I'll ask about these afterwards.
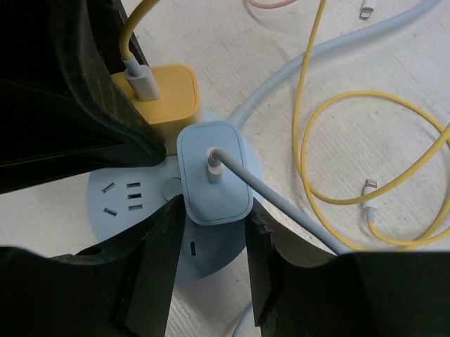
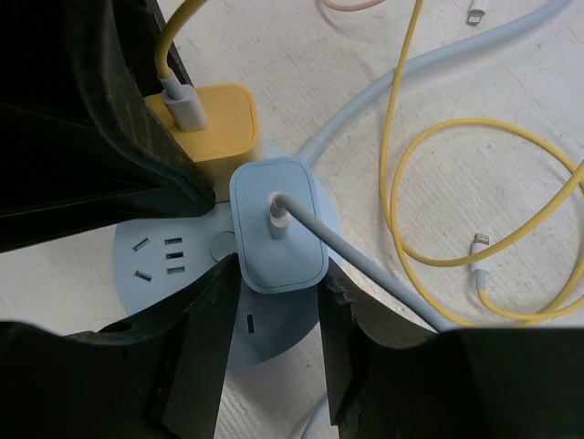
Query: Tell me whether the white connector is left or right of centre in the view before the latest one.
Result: left
